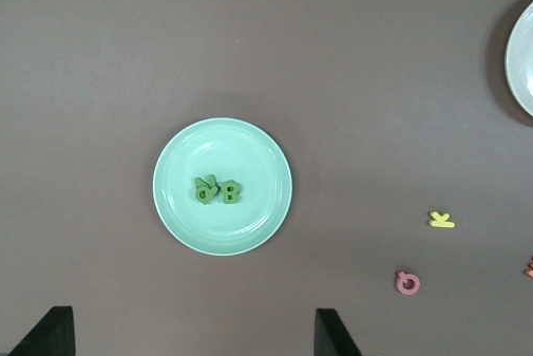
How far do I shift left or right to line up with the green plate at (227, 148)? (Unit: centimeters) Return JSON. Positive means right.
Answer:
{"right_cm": 2.1}
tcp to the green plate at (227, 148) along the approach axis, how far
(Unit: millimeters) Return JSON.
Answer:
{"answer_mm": 444}
